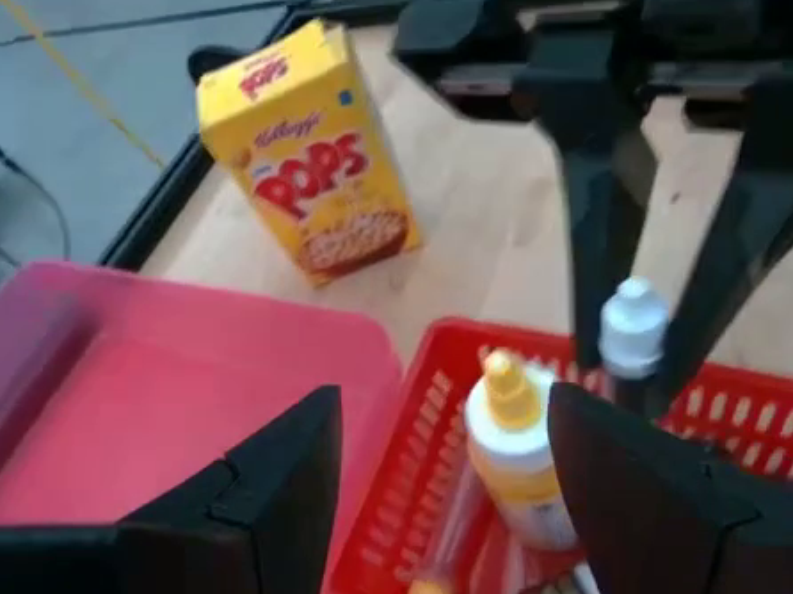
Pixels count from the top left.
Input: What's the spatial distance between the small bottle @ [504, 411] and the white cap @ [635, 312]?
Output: 4.0 centimeters
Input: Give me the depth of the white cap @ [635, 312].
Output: 13.5 centimeters
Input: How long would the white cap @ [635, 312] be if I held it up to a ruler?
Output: 2.4 centimeters
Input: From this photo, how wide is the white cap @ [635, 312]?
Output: 1.4 centimeters
